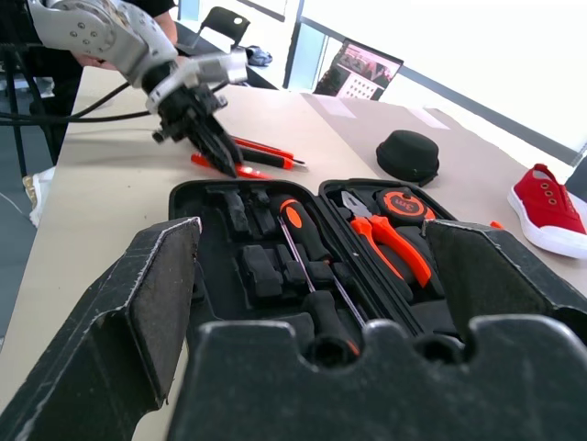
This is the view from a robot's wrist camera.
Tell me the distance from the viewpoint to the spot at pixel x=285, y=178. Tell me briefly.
Close to 44.2 cm.
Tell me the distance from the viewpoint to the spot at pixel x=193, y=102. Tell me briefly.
Close to 35.7 cm.
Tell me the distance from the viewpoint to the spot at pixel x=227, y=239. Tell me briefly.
Close to 30.9 cm.
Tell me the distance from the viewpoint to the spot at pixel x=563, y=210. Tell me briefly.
Close to 45.1 cm.
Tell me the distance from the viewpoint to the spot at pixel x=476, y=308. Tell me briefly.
Close to 7.7 cm.
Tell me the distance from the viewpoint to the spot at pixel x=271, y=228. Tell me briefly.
Close to 32.5 cm.
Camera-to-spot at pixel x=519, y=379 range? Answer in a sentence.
I'd estimate 4.5 cm.
